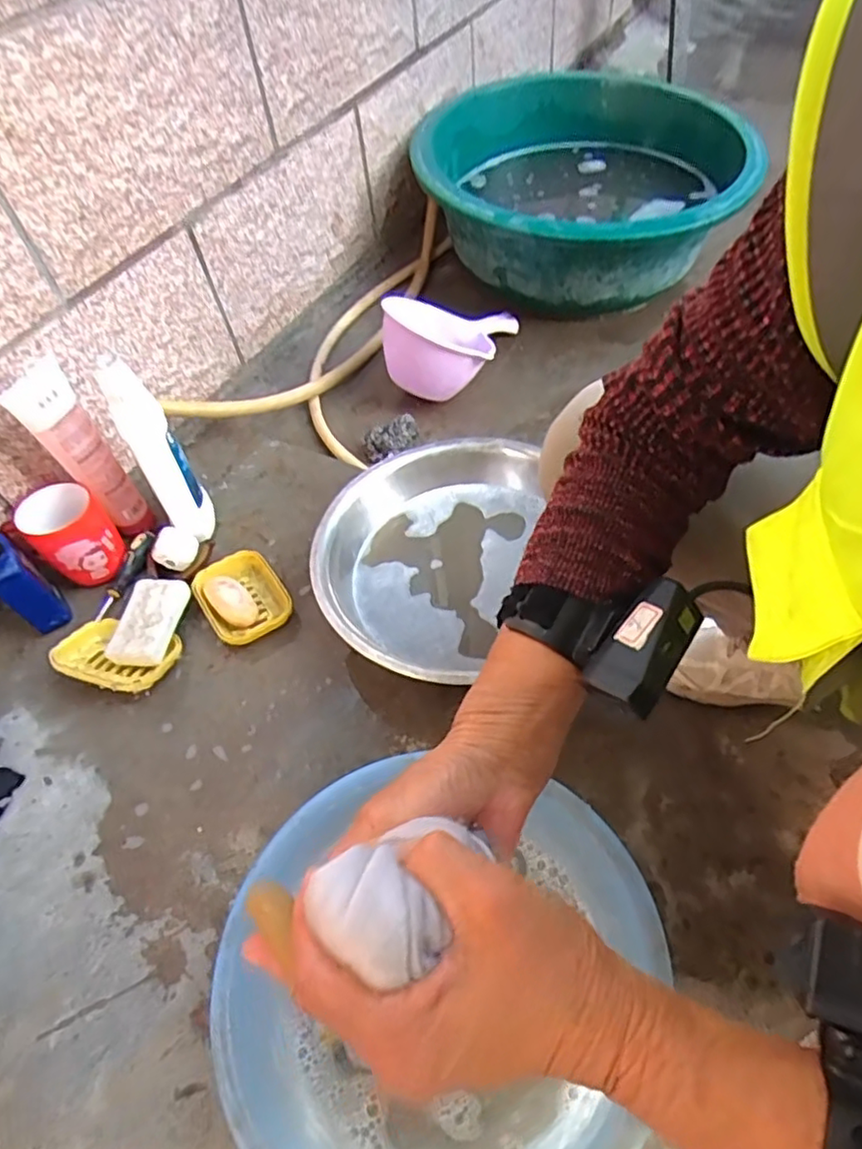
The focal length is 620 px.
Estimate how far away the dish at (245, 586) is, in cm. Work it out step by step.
Opposite edges: (222, 558), (266, 636)
Real size ≈ 10.6 cm
Size in the image = √((266 - 222)² + (636 - 558)²) = 90 px
Distance = focal length × real size / size in the image = 620 × 10.6 / 90 = 73.0 cm
